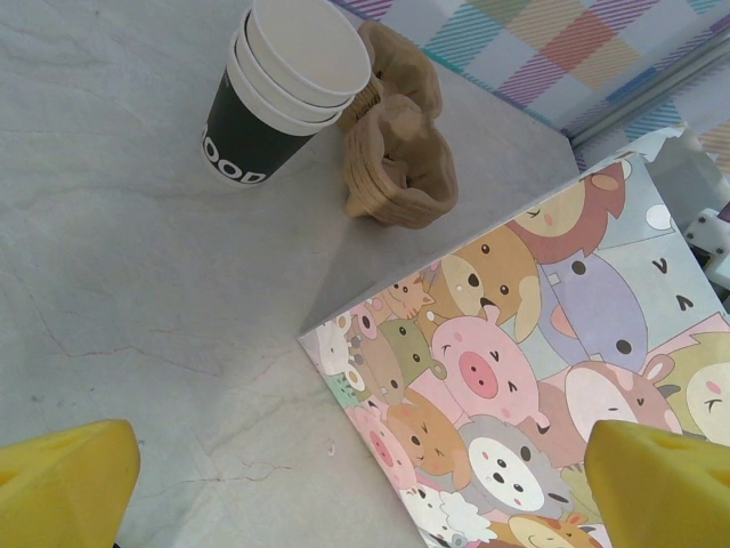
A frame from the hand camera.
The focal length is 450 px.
Estimate depth: the surface at (54, 248). A rough figure will do. Spell it out.
Answer:
Twenty-eight centimetres.
Give an estimate of the distance between the surface at (674, 485) and the surface at (362, 363). A rough figure will do. Spell it out.
Answer:
Twenty-five centimetres.
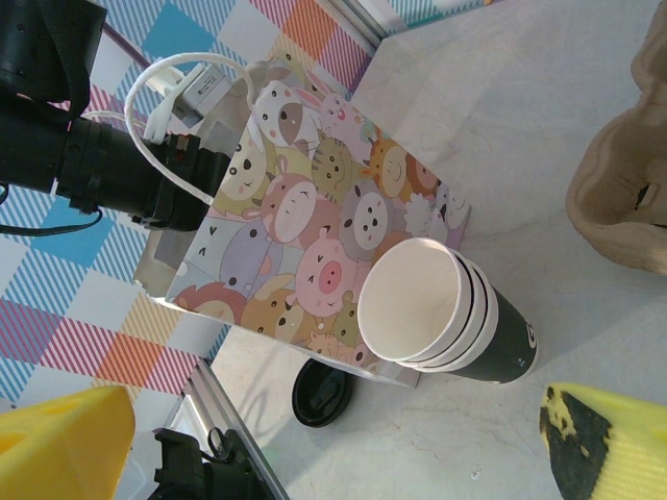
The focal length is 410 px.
Estimate depth: the surface at (627, 402). A rough figure will do. Spell it out.
Answer:
Eight centimetres.
Give an estimate of the distance between the surface at (20, 33) and the surface at (244, 141). A rough figure will do. Spell it out.
Answer:
Thirteen centimetres.
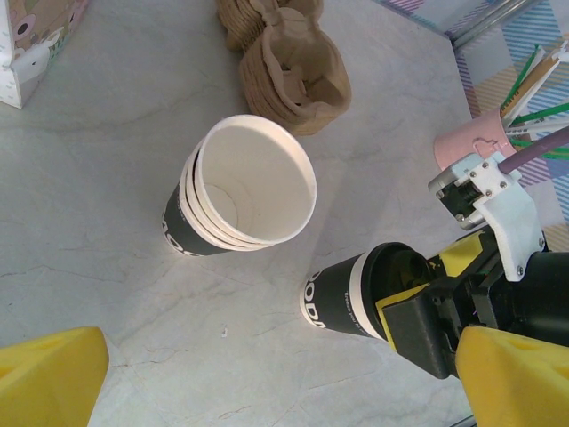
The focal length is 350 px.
Estimate depth: the surface at (180, 157). A rough figure will do. Spell it out.
Answer:
Thirty-six centimetres.
Give an estimate of the distance between the surface at (316, 117) and the surface at (311, 193). A rough figure will do. Spell it out.
Answer:
Fourteen centimetres.
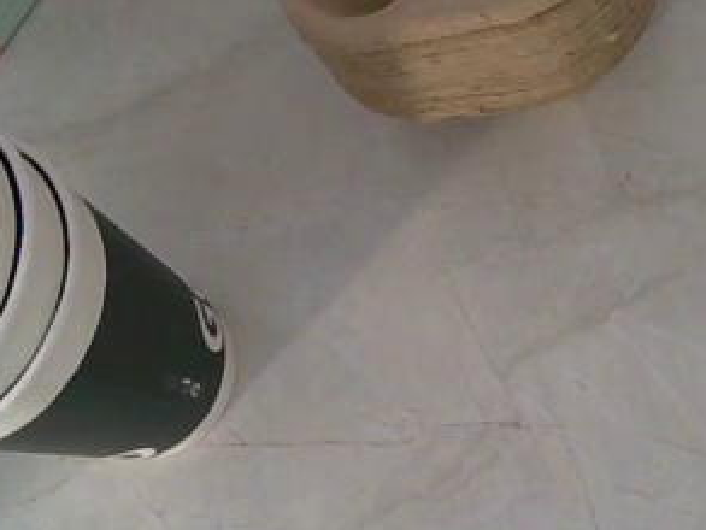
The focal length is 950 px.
Estimate depth: the surface at (297, 348). A rough figure will do. Spell it out.
Answer:
Thirty-three centimetres.
Give an estimate of the distance between the surface at (83, 59) and the surface at (83, 408). A rough figure will do. Spell it out.
Answer:
Twenty centimetres.
